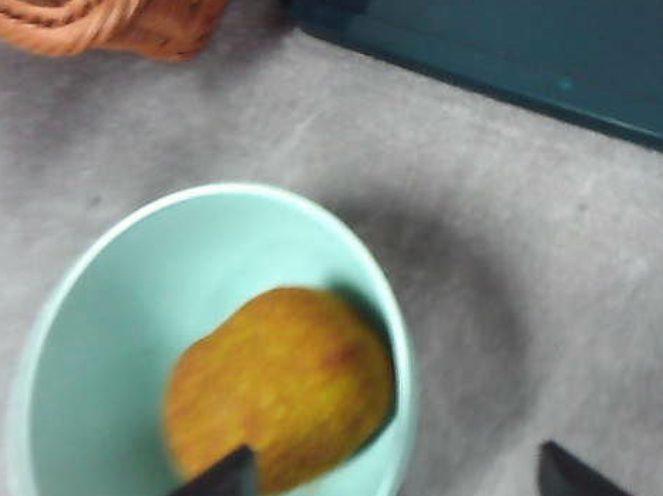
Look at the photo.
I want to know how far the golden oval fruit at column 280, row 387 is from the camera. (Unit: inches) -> 6.9 inches
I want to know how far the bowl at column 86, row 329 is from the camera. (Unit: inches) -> 7.7 inches
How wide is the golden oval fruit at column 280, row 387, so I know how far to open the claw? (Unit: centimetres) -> 7.0 centimetres
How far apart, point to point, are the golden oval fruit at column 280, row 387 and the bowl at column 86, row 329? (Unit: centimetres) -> 6.6 centimetres
